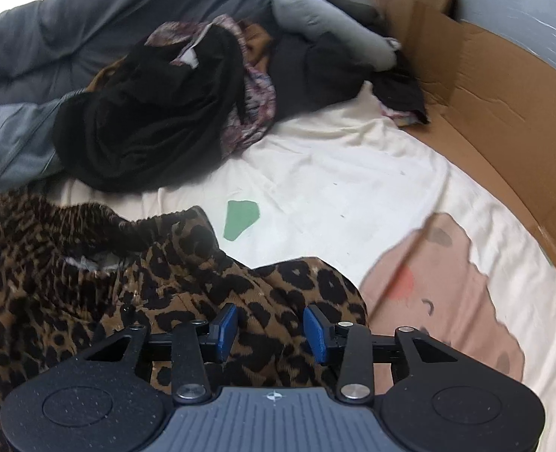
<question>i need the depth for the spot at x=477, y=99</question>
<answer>0.396 metres.</answer>
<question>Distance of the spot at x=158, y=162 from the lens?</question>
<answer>0.336 metres.</answer>
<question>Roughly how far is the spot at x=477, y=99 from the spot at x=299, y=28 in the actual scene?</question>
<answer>0.375 metres.</answer>
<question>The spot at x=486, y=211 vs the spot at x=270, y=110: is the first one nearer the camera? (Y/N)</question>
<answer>Y.</answer>
